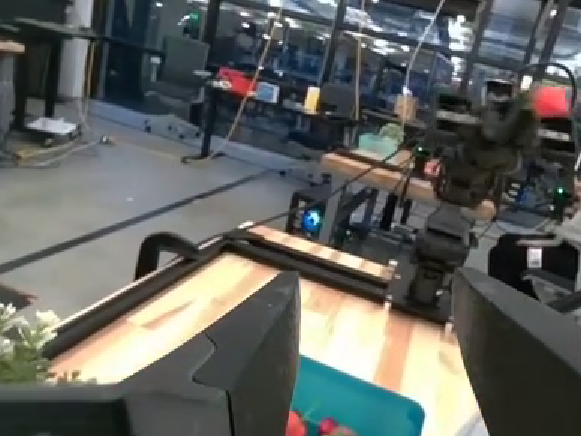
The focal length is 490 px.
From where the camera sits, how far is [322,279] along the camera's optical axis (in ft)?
2.86

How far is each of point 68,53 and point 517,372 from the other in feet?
16.87

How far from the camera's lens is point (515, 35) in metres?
4.28

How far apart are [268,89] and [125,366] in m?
4.06

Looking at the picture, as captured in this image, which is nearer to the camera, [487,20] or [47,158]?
[47,158]

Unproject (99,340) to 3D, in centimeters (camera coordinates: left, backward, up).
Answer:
(21.9, -58.2, -14.2)

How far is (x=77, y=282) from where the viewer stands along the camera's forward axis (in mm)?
2295

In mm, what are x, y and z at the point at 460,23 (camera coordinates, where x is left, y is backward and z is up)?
(-1594, -4368, 1825)

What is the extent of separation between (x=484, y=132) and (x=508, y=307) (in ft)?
1.73

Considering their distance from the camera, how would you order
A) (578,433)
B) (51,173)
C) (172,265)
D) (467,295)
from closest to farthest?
1. (578,433)
2. (467,295)
3. (172,265)
4. (51,173)

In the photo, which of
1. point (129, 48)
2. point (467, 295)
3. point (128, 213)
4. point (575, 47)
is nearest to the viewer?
point (467, 295)

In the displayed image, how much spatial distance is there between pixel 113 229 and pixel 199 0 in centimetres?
289.5

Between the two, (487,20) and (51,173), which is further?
(487,20)

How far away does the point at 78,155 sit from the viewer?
165.04 inches

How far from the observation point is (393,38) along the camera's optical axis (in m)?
4.51

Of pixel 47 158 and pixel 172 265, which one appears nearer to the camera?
pixel 172 265

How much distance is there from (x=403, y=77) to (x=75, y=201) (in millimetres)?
3055

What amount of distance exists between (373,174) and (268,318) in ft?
6.78

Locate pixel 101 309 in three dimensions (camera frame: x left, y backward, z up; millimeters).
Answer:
(232, -621, -112)

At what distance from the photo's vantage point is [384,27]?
4.51m

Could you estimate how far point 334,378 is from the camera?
0.51 metres

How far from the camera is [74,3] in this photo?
14.151 ft

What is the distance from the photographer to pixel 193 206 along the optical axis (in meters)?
3.61
